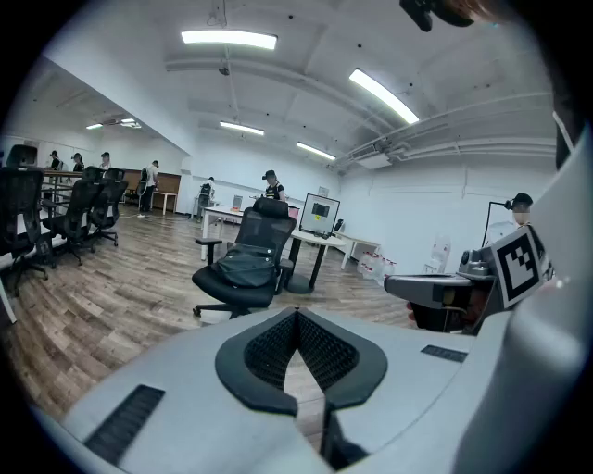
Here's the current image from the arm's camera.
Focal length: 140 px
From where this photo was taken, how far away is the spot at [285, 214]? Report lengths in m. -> 1.304 m
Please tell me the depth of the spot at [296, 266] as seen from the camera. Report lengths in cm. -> 261.3 cm
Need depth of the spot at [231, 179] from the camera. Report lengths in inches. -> 173.9 in
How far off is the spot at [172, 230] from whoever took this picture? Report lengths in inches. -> 101.0 in
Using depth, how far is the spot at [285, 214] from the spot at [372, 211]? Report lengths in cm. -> 338.4 cm
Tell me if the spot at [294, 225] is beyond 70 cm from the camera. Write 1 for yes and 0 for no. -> 1
